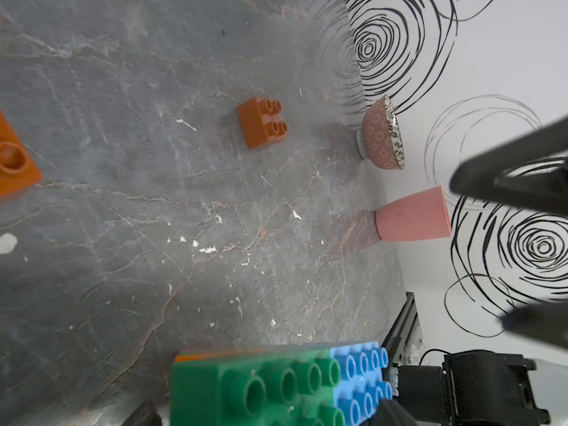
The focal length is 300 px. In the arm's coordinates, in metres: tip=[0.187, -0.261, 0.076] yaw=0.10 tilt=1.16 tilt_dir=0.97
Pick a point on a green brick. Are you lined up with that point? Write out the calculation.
Green brick: at (252, 408)
Going straight down, the gripper lands at: (265, 408)
Offset right in the image ≈ -0.017 m
Offset up in the image ≈ 0.003 m
Image right, in the arm's axes = (cos(yaw), sin(yaw)) = (cos(0.10), sin(0.10)) = (0.995, 0.100)
Image up, in the arm's axes = (-sin(yaw), cos(yaw)) = (-0.100, 0.995)
Move = offset right × image right + offset up × image up = -0.017 × (0.995, 0.100) + 0.003 × (-0.100, 0.995) = (-0.017, 0.001) m
Goal = tip + move = (0.187, -0.261) + (-0.017, 0.001) = (0.170, -0.260) m
Length of the move = √((-0.017)² + 0.001²) = 0.017 m
Lined up (within 0.02 m)? 0.017 < 0.02, so yes
